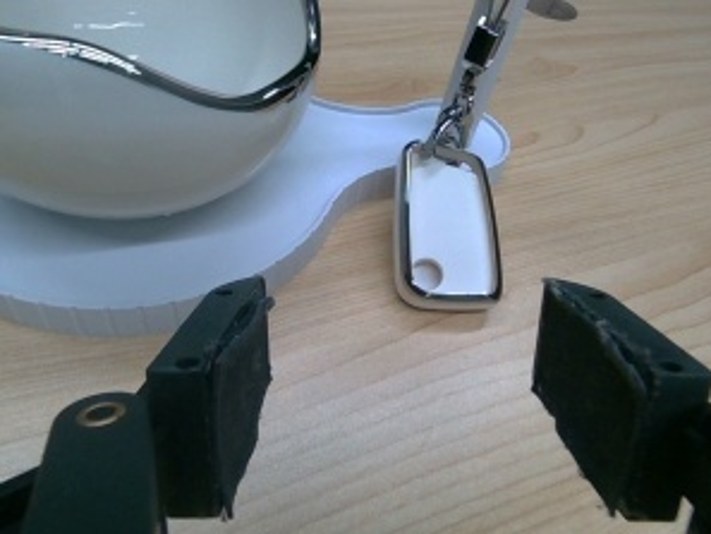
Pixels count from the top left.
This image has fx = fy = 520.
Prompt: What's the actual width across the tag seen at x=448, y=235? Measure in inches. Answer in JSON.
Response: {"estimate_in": 1.5}

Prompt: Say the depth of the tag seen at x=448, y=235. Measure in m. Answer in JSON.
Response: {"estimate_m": 0.201}

